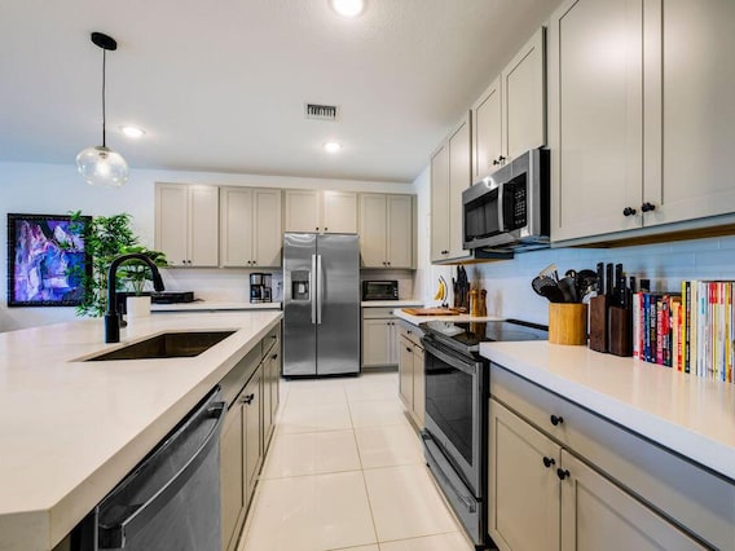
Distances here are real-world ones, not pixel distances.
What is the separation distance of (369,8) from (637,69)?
4.22 ft

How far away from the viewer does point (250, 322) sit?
2.35m

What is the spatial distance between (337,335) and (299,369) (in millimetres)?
577

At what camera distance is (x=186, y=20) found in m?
1.91

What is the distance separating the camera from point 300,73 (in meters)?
2.37

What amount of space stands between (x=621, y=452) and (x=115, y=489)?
42.6 inches

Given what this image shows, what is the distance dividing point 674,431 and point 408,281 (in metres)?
4.36

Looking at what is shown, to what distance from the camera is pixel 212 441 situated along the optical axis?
102cm

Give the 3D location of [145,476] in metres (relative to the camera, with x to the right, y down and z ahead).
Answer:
(-0.41, 0.38, 0.68)

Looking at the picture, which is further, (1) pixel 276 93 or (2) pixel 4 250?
(2) pixel 4 250

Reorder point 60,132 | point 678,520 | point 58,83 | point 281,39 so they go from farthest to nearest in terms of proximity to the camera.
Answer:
point 60,132 → point 58,83 → point 281,39 → point 678,520

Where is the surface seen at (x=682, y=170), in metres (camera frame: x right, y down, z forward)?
(0.93, -0.31, 0.99)

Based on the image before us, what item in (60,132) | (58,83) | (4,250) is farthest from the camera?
(4,250)

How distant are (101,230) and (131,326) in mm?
2437

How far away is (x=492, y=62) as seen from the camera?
221cm

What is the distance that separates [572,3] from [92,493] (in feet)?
6.95

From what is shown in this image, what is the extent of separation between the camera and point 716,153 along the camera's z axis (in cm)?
90

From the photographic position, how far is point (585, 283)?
155 centimetres

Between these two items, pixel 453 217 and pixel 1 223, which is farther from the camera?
pixel 1 223

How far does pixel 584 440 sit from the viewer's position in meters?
0.97

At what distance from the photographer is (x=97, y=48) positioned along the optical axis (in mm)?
2167

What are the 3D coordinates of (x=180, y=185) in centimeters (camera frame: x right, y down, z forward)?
(-225, -109, 438)

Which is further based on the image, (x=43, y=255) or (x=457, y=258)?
(x=43, y=255)
